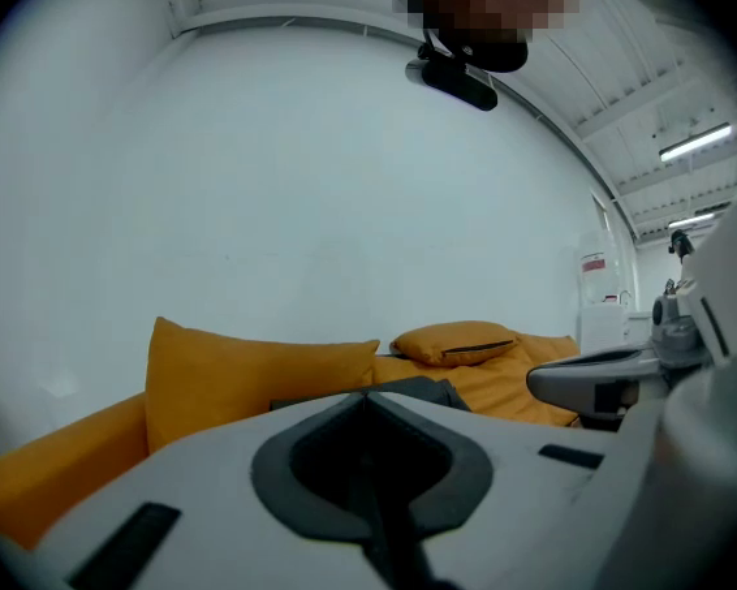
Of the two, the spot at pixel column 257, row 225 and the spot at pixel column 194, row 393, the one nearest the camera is the spot at pixel column 194, row 393.
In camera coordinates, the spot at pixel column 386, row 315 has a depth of 59.2 cm.
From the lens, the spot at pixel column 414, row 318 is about 61.3 cm away.
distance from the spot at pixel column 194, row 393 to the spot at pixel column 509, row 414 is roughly 66.3 cm
